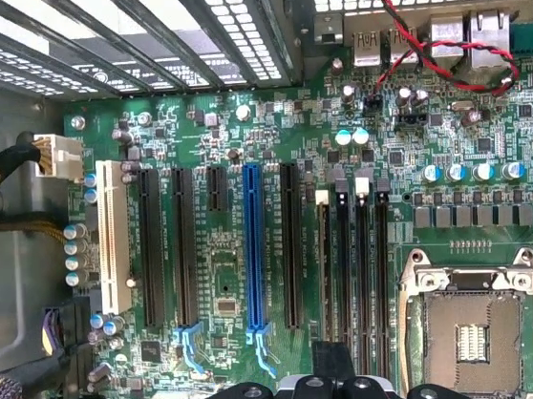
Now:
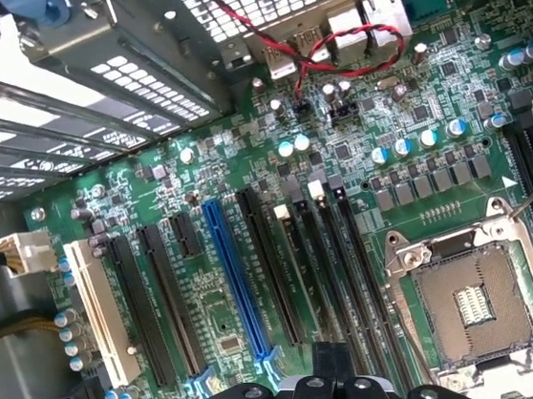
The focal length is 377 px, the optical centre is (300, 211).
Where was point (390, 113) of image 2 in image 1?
[454, 135]
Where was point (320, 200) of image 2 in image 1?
[361, 198]
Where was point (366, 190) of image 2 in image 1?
[406, 202]
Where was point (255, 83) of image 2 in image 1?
[335, 64]
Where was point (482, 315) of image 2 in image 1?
[477, 355]
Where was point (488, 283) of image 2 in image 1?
[493, 327]
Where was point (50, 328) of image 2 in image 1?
[56, 237]
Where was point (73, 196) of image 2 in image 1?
[117, 115]
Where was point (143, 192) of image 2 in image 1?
[189, 134]
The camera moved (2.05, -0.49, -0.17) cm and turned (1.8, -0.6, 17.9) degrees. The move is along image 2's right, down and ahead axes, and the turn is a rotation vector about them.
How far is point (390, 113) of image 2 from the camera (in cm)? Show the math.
Same point in image 1: (454, 135)
Lens distortion: small
Corrected for the turn = (454, 135) rotated by (-1.8, 0.6, -17.9) degrees = (428, 103)
Disparity in x = 428 − 390 = 38 px
Pixels from centre = 428 − 300 = 128 px
Depth = (focal length × move right − pixels from centre × move ahead) / disparity = (377 × 2.05 − 128 × (-0.17)) / 38 = (772.85 − (-21.76)) / 38 = 794.61 / 38 = 20.9 cm
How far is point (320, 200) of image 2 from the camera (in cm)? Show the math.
Same point in image 1: (361, 198)
Lens distortion: small
Corrected for the turn = (361, 198) rotated by (-1.8, 0.6, -17.9) degrees = (360, 191)
Disparity in x = 360 − 320 = 40 px
Pixels from centre = 360 − 300 = 60 px
Depth = (focal length × move right − pixels from centre × move ahead) / disparity = (377 × 2.05 − 60 × (-0.17)) / 40 = (772.85 − (-10.2)) / 40 = 783.05 / 40 = 19.6 cm
